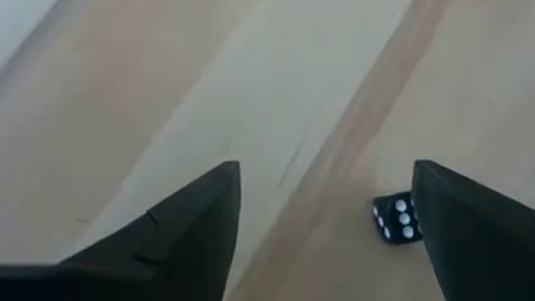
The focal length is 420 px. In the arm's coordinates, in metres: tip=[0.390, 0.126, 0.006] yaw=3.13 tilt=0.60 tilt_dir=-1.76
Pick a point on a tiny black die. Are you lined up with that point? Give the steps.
Tiny black die: pixel (392, 218)
Where the gripper would land, going straight down: (318, 180)
Gap right in the picture ≈ 0.018 m
Gap up in the picture ≈ -0.011 m
Picture right, in the arm's axes = (cos(yaw), sin(yaw)) = (cos(3.13), sin(3.13)) = (-1.000, 0.012)
Picture up, in the arm's axes = (-sin(yaw), cos(yaw)) = (-0.012, -1.000)
Move = gap right × picture right + gap up × picture up = 0.018 × (-1.000, 0.012) + (-0.011) × (-0.012, -1.000) = (-0.018, 0.011) m
Goal = tip + move = (0.390, 0.126) + (-0.018, 0.011) = (0.372, 0.137) m
Length of the move = √((-0.018)² + 0.011²) = 0.021 m
Lined up (within 0.02 m)? 0.021 ≥ 0.02, so no
